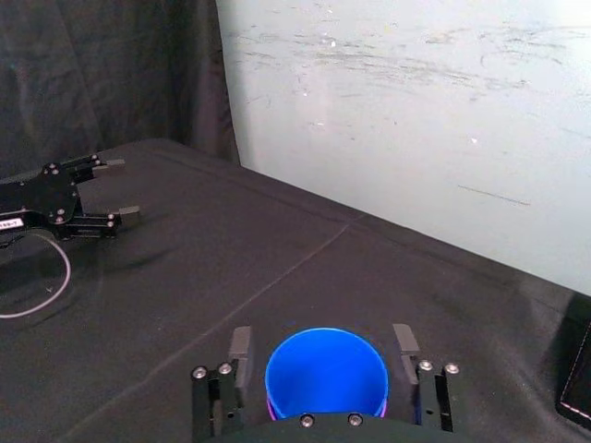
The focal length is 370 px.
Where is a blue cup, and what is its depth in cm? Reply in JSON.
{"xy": [325, 369], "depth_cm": 22.8}
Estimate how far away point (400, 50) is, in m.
0.645
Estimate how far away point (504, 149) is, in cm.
58.8
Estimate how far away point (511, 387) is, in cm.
27.7
